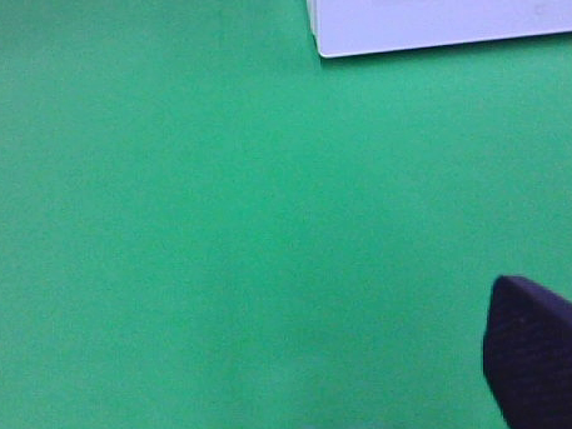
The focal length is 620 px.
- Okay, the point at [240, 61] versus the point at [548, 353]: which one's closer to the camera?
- the point at [548, 353]
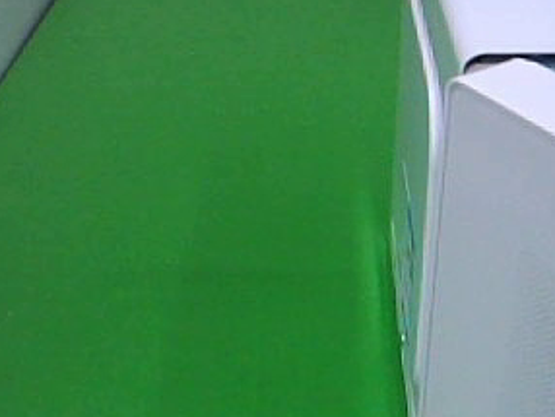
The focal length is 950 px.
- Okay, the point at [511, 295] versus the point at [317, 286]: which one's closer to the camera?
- the point at [511, 295]
